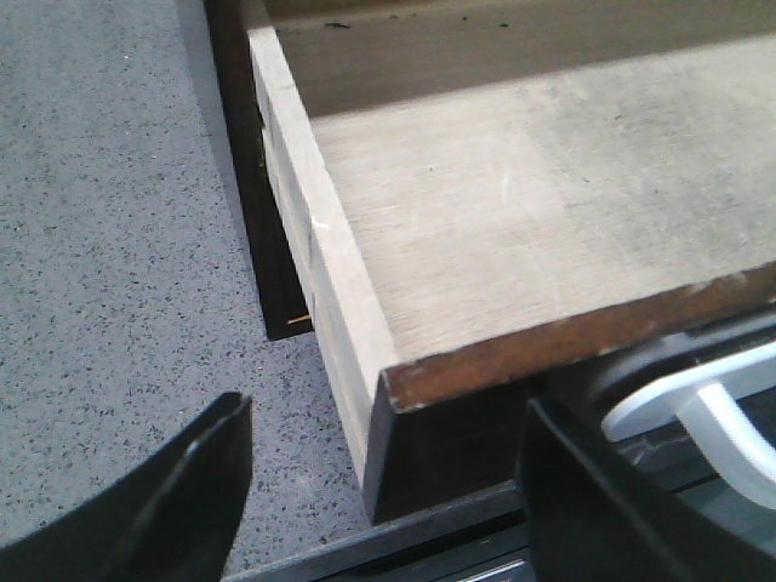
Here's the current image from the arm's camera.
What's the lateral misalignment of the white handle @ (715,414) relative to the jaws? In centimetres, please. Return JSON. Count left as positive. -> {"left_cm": -7.4}
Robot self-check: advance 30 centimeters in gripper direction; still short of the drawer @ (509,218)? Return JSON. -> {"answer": false}
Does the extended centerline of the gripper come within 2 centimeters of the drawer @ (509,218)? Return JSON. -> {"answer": false}
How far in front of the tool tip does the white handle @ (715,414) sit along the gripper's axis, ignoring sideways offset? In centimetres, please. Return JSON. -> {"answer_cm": 1.7}
